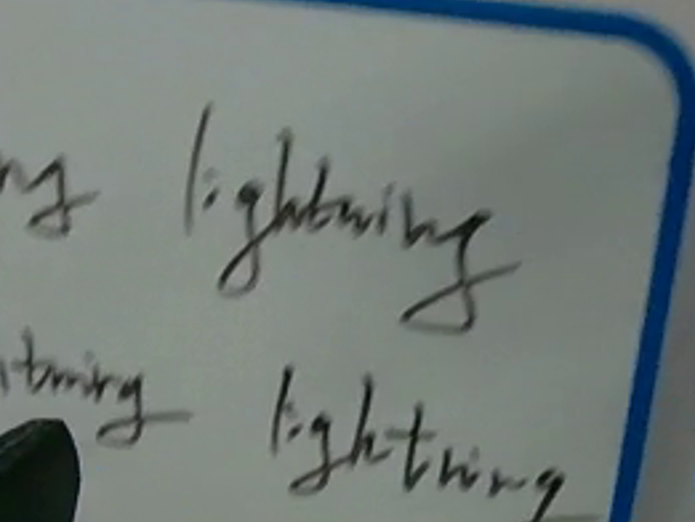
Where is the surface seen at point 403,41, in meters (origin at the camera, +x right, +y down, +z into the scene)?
(0.013, -0.050, 0.242)

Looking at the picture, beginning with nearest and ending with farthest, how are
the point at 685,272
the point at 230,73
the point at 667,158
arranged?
the point at 667,158
the point at 230,73
the point at 685,272

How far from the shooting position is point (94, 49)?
0.27 meters

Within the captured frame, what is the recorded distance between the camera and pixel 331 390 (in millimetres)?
294

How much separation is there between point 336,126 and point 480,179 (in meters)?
0.04

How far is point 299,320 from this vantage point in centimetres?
28.8

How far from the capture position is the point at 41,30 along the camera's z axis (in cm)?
27.6

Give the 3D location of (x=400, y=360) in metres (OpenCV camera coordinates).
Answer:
(0.015, 0.027, 0.282)

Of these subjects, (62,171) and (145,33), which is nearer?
(145,33)

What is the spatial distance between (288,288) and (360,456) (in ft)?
0.18

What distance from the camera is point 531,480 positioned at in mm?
285

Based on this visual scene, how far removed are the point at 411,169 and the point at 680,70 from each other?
0.07 metres

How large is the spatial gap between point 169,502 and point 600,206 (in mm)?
176

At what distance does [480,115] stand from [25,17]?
122 mm

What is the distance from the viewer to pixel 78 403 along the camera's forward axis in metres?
0.33

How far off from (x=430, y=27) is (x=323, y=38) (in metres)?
0.03

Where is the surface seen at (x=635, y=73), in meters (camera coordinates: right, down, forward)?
(0.063, -0.041, 0.227)

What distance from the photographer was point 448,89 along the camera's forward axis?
24.3 cm

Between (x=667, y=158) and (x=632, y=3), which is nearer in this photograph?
(x=667, y=158)

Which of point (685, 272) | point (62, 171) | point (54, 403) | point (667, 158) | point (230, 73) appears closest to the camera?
point (667, 158)

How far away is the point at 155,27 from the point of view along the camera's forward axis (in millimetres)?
263

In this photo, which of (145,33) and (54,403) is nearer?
(145,33)

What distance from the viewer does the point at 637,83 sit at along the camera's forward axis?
22.8 centimetres
